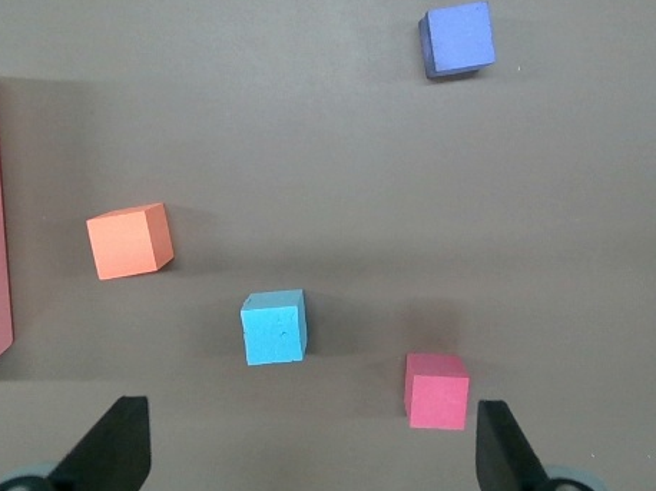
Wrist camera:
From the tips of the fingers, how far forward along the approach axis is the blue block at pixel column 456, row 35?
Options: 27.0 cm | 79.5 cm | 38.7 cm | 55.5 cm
38.7 cm
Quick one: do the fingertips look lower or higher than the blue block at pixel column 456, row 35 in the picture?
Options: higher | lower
lower
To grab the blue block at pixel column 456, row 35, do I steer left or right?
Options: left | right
right
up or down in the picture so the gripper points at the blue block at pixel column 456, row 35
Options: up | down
up
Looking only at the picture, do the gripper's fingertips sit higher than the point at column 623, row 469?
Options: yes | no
yes
